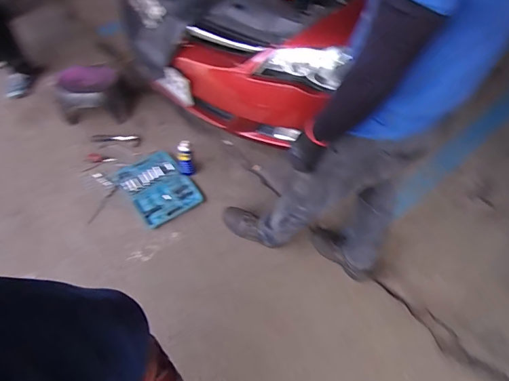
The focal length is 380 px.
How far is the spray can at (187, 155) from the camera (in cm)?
185.1
